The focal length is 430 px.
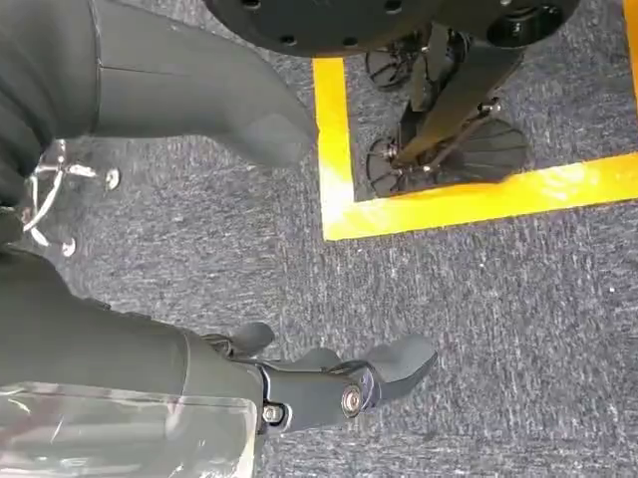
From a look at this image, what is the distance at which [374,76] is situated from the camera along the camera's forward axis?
27.94 inches

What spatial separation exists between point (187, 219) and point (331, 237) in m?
0.32

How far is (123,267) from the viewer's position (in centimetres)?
93.5

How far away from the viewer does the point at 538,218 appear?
0.58 m

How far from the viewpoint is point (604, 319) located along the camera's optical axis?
1.772 feet

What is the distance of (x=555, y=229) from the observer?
57.4 centimetres

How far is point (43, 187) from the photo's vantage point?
104.4cm

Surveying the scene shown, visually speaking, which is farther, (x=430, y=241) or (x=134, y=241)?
(x=134, y=241)

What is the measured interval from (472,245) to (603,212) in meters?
0.17

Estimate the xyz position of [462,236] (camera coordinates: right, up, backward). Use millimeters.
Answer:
(208, 4, -626)

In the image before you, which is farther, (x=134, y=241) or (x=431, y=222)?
(x=134, y=241)

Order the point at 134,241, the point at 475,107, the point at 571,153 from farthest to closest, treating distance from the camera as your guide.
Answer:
the point at 134,241 > the point at 571,153 > the point at 475,107

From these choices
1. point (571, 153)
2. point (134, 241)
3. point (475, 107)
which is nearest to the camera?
point (475, 107)

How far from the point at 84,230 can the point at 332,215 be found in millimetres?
636

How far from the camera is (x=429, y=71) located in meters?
0.40

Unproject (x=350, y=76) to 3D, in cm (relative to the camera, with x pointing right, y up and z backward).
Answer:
(5.3, 27.8, -73.7)

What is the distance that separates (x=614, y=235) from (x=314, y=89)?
0.52m

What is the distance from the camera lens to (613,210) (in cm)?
54.8

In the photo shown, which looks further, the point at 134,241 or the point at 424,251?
the point at 134,241

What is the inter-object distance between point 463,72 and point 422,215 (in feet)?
1.03

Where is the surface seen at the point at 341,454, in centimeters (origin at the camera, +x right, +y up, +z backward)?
(3.5, -33.9, -67.1)

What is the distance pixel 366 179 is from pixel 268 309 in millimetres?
281

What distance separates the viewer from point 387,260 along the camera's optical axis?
0.67 m
